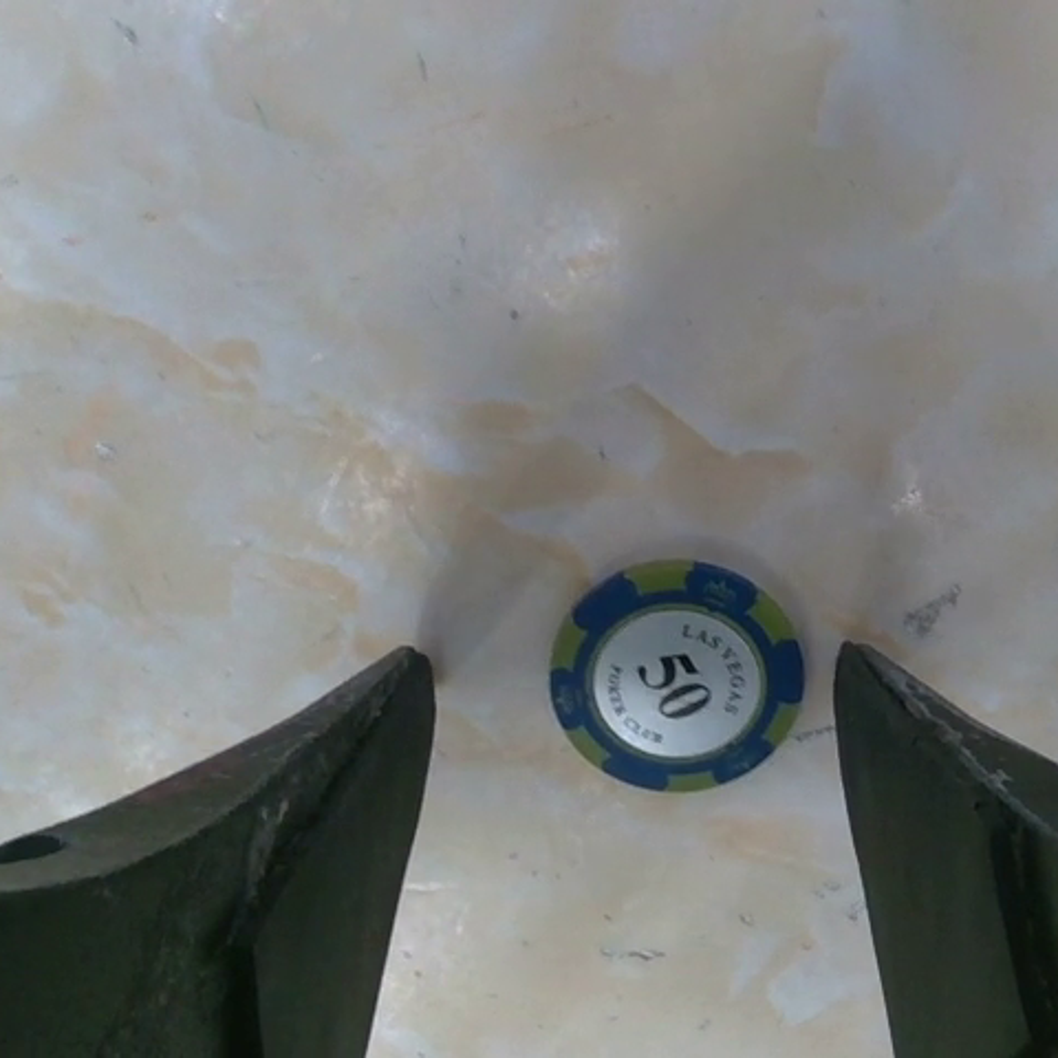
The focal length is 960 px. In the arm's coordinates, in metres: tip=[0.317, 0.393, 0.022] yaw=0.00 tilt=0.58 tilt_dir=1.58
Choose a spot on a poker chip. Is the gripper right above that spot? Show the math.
Poker chip: pixel (675, 660)
Going straight down, the gripper lands at: (634, 664)
Gap right in the image ≈ 0.006 m
Gap up in the image ≈ 0.001 m
Image right, in the arm's axes = (cos(yaw), sin(yaw)) = (cos(0.00), sin(0.00)) = (1.000, 0.000)
Image up, in the arm's axes = (-sin(yaw), cos(yaw)) = (0.000, 1.000)
Move = gap right * image right + gap up * image up = 0.006 * (1.000, 0.000) + 0.001 * (0.000, 1.000) = (0.006, 0.001) m
Target = tip + move = (0.317, 0.393) + (0.006, 0.001) = (0.323, 0.394) m
Length of the move = sqrt(0.006^2 + 0.001^2) = 0.006 m
Lined up (within 0.02 m)? 0.006 < 0.02, so yes
